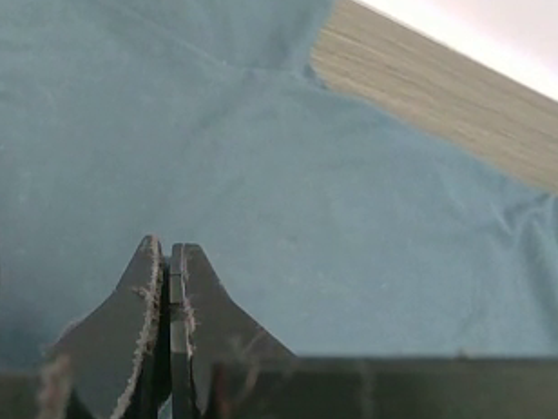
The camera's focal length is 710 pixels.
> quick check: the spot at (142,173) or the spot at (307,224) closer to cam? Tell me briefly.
Looks like the spot at (142,173).
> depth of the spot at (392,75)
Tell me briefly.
I'd estimate 560 mm.
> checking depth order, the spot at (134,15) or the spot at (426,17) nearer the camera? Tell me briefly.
The spot at (134,15) is closer.
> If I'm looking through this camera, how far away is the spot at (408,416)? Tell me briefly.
Estimated at 34 mm.
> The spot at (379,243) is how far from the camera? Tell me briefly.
It's 500 mm away.
